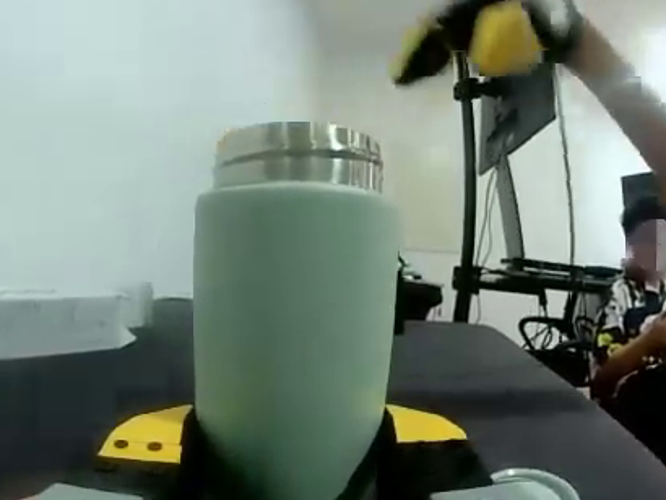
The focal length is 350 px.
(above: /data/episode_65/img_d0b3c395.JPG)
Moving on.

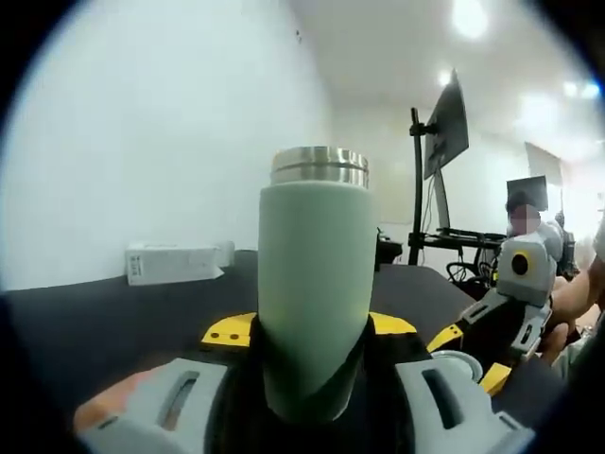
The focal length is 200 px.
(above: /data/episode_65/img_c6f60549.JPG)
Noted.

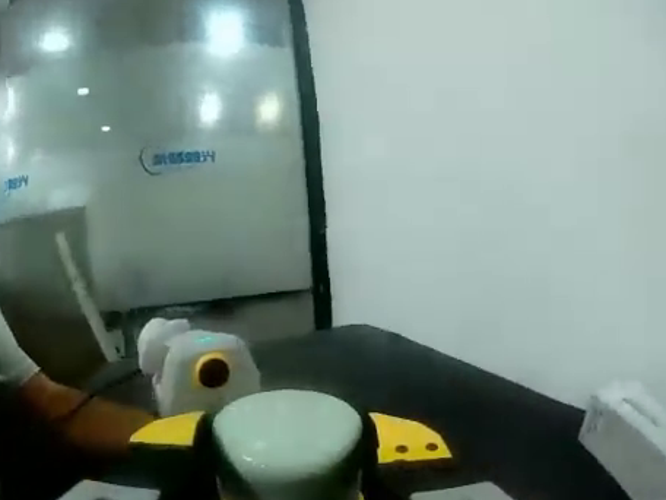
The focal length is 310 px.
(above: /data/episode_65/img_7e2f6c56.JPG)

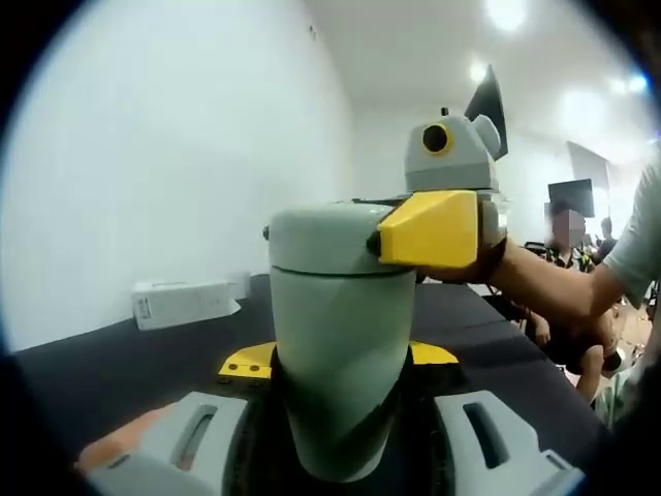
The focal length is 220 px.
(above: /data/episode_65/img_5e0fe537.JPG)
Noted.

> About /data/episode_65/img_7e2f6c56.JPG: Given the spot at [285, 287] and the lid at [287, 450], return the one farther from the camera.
the spot at [285, 287]
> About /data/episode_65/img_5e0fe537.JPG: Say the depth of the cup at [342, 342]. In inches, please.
around 2.7 inches
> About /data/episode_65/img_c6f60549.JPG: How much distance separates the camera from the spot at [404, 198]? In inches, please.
around 85.5 inches
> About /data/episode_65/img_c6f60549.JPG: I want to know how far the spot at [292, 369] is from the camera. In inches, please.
around 3.1 inches
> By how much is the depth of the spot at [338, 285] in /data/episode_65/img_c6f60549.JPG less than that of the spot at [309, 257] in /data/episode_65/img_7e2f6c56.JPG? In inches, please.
37.6 inches
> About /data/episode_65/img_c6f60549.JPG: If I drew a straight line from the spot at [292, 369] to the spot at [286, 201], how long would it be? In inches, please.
around 3.1 inches
